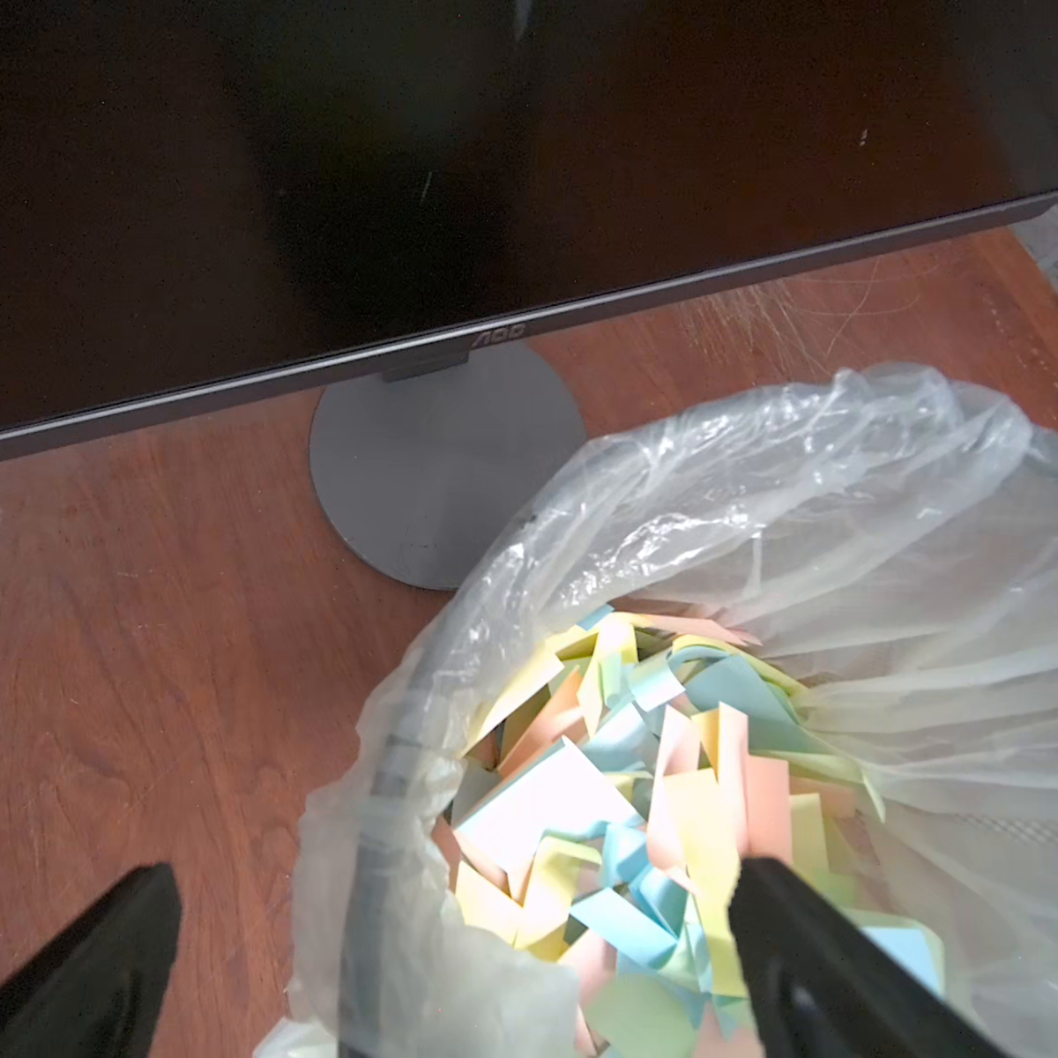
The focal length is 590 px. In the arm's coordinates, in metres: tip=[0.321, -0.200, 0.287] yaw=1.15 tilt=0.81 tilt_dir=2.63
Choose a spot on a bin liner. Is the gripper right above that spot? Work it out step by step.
Bin liner: pixel (1052, 651)
Going straight down, the gripper lands at: (421, 789)
Offset right in the image: about 0.201 m
Offset up in the image: about 0.046 m
Image right, in the arm's axes = (cos(yaw), sin(yaw)) = (cos(1.15), sin(1.15)) = (0.408, 0.913)
Image up, in the arm's axes = (-sin(yaw), cos(yaw)) = (-0.913, 0.408)
Move = offset right * image right + offset up * image up = 0.201 * (0.408, 0.913) + 0.046 * (-0.913, 0.408) = (0.040, 0.202) m
New position = tip + move = (0.321, -0.200) + (0.040, 0.202) = (0.361, 0.002) m
Distance to move = sqrt(0.040^2 + 0.202^2) = 0.206 m
Lined up (within 0.02 m)? 0.206 >= 0.02, so no
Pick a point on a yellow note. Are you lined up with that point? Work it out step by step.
Yellow note: pixel (694, 791)
Going straight down, the gripper lands at: (421, 789)
Offset right in the image: about 0.100 m
Offset up in the image: about 0.005 m
Image right, in the arm's axes = (cos(yaw), sin(yaw)) = (cos(1.15), sin(1.15)) = (0.408, 0.913)
Image up, in the arm's axes = (-sin(yaw), cos(yaw)) = (-0.913, 0.408)
Move = offset right * image right + offset up * image up = 0.100 * (0.408, 0.913) + 0.005 * (-0.913, 0.408) = (0.036, 0.093) m
New position = tip + move = (0.321, -0.200) + (0.036, 0.093) = (0.357, -0.107) m
Distance to move = sqrt(0.036^2 + 0.093^2) = 0.100 m
Lined up (within 0.02 m)? 0.100 >= 0.02, so no
